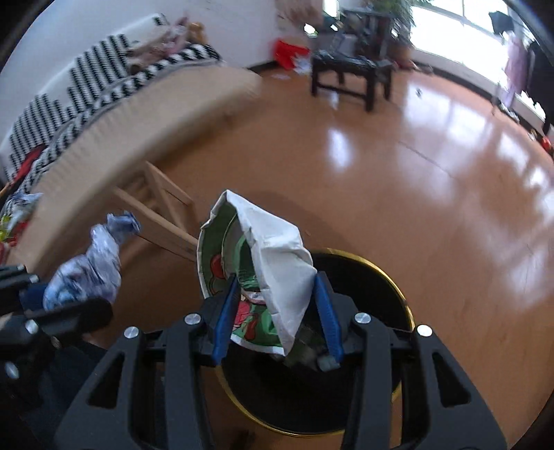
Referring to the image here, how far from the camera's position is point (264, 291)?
0.334 feet

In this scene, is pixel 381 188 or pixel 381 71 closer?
pixel 381 188

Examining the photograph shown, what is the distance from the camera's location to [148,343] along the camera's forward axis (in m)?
0.06

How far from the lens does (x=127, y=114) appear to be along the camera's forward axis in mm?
274

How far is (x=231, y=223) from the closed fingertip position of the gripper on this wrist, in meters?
0.05

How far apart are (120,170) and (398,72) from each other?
8.413 feet

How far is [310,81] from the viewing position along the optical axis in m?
1.40

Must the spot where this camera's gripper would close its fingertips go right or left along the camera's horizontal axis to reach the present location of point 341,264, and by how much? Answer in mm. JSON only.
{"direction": "right", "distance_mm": 84}

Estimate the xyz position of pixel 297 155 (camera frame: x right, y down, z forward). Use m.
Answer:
(0.081, -0.289, 0.823)

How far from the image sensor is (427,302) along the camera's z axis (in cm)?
43.4

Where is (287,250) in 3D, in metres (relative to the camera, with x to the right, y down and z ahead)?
(0.005, 0.012, 0.115)

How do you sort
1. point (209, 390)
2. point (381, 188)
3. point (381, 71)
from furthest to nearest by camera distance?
1. point (381, 71)
2. point (381, 188)
3. point (209, 390)

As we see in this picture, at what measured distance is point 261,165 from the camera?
2.688 feet

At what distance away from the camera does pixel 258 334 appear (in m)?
0.12

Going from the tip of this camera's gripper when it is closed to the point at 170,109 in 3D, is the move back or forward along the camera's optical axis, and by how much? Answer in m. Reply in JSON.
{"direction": "forward", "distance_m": 0.072}

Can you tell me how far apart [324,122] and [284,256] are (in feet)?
3.41

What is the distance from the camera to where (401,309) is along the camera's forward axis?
0.23 metres

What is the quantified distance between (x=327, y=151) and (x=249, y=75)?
652 millimetres

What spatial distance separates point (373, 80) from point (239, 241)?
1.21 m

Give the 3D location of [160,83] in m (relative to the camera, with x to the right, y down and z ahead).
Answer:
(-0.296, -0.365, 0.387)

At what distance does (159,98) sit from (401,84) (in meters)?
1.92

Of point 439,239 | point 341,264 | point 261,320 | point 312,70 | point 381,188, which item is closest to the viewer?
point 261,320

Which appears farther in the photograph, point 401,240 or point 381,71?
point 381,71

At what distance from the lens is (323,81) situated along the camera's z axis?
1290mm

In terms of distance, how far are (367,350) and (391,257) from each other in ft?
1.82

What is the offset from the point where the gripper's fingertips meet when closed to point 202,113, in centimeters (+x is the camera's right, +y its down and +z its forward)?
(-7.4, -14.8, 4.8)
